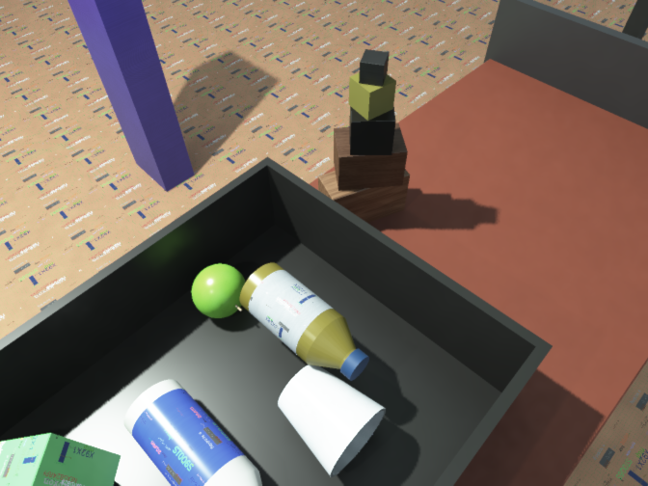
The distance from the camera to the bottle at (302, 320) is 19.5 in.
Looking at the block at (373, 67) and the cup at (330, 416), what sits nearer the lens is the cup.
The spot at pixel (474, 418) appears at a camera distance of 21.4 in.
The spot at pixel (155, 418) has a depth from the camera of 18.9 in.
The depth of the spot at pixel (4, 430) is 21.1 in.
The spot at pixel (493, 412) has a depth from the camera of 17.0 in.
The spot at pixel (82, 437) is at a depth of 21.1 in.
